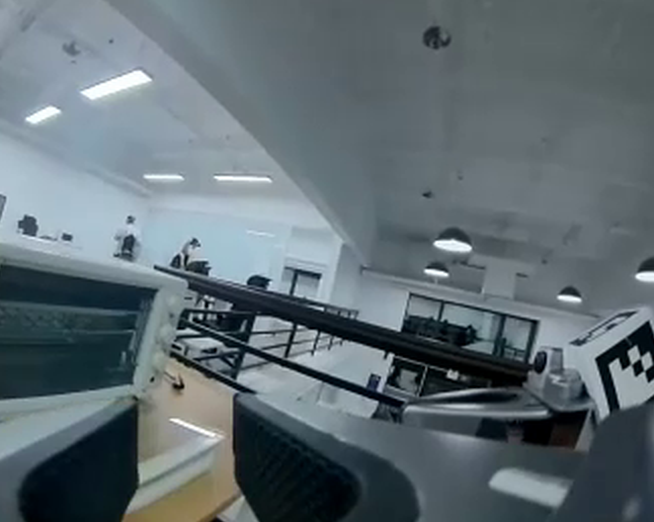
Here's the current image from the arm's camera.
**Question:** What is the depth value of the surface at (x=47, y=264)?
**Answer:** 28.8 cm

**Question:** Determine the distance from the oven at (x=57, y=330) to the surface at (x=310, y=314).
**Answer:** 92.3 cm

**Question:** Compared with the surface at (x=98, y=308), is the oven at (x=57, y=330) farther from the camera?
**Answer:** no

